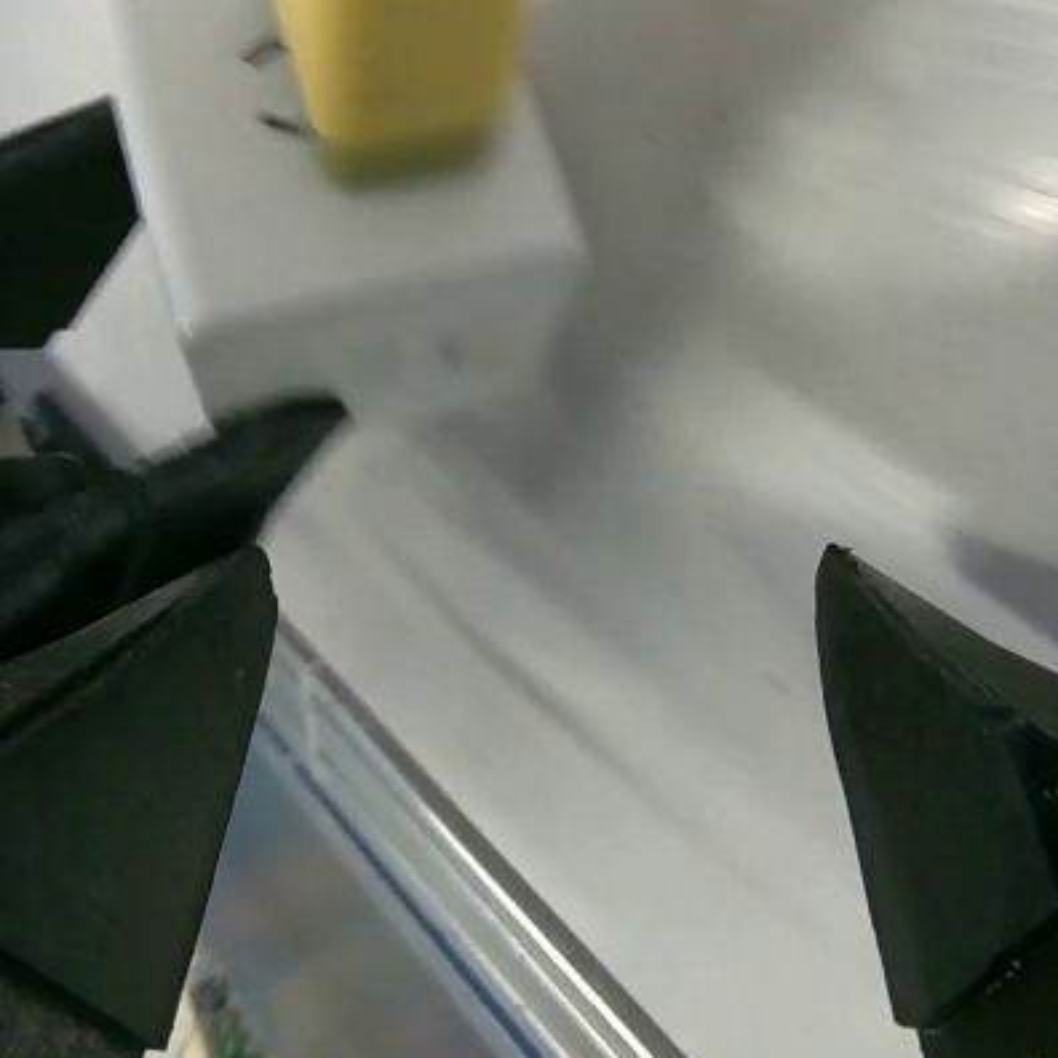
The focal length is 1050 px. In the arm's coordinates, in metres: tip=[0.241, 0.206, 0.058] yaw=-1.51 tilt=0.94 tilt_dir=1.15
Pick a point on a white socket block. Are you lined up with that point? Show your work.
White socket block: at (415, 295)
Spot straight below the gripper: (774, 464)
Offset right in the picture ≈ -0.028 m
Offset up in the picture ≈ 0.035 m
Picture right, in the arm's axes = (cos(yaw), sin(yaw)) = (cos(-1.51), sin(-1.51)) = (0.061, -0.998)
Picture up, in the arm's axes = (-sin(yaw), cos(yaw)) = (0.998, 0.061)
Move = offset right * picture right + offset up * picture up = -0.028 * (0.061, -0.998) + 0.035 * (0.998, 0.061) = (0.033, 0.030) m
New position = tip + move = (0.241, 0.206) + (0.033, 0.030) = (0.274, 0.236) m
Distance to move = sqrt(0.033^2 + 0.030^2) = 0.045 m
Lined up (within 0.02 m)? 0.045 >= 0.02, so no
